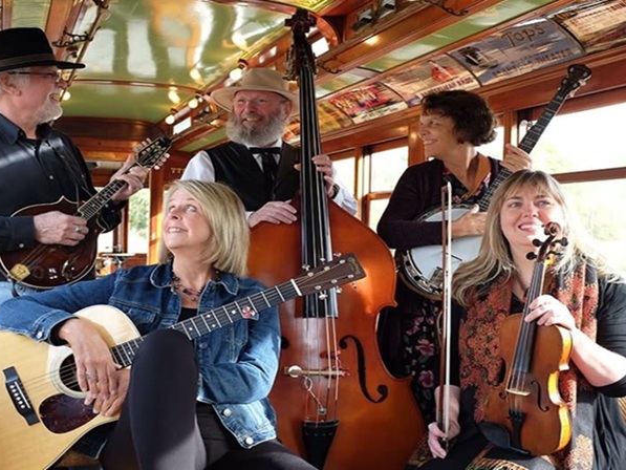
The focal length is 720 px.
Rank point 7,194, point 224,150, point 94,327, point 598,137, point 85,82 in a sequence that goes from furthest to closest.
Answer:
1. point 85,82
2. point 598,137
3. point 224,150
4. point 7,194
5. point 94,327

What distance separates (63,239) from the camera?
2.19m

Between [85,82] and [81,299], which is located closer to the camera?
[81,299]

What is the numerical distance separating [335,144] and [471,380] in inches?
199

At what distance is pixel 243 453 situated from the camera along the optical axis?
1.83 m

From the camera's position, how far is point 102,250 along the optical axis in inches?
465

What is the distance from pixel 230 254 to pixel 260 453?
582 millimetres

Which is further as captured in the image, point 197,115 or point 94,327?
point 197,115

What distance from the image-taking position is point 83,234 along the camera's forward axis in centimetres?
225

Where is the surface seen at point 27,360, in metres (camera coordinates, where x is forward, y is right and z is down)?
(1.85, -0.75, 0.33)

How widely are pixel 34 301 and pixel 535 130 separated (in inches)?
73.7

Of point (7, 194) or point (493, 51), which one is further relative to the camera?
point (493, 51)

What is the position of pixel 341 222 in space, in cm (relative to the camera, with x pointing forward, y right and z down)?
(249, 10, -4)

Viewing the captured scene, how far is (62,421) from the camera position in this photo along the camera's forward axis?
181cm

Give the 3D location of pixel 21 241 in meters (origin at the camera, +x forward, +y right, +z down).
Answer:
(2.12, -0.88, 0.02)

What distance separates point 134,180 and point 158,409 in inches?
39.9

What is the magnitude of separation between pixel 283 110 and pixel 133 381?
1.61 metres

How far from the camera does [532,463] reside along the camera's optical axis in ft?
5.82

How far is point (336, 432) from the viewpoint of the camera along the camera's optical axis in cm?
225

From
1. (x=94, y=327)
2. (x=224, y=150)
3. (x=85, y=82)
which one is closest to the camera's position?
(x=94, y=327)

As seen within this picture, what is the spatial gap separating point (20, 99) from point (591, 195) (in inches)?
119

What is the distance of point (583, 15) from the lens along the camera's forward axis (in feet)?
12.2

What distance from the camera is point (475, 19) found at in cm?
400
